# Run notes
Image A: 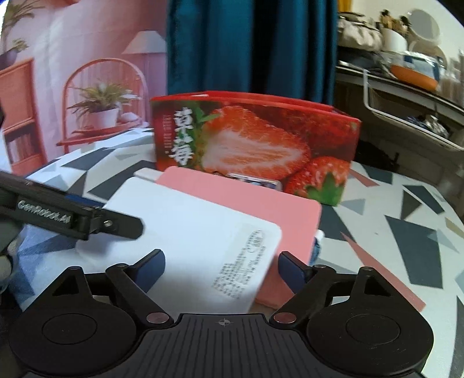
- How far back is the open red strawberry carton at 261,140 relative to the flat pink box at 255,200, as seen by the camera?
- 7.2 cm
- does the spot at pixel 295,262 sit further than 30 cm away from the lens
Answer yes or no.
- no
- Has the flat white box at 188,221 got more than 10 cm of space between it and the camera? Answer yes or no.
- yes
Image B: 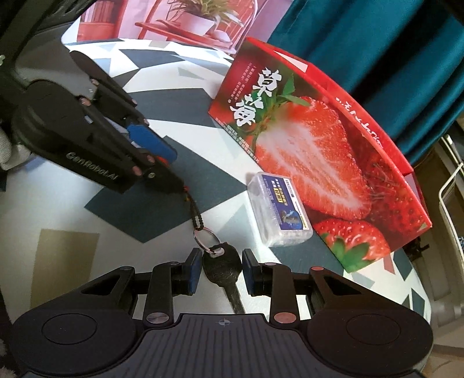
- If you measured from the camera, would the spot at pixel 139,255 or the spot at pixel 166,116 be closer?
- the spot at pixel 139,255
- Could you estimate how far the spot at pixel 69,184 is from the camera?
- 15.4 cm
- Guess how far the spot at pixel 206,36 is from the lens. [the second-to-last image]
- 43.4 cm
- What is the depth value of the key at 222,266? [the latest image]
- 15.1 cm
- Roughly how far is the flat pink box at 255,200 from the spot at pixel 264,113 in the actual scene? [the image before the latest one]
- 12.6 cm
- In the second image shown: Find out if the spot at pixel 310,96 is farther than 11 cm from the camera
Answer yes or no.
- yes
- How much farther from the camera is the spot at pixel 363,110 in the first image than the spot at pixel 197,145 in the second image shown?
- 56.0 cm
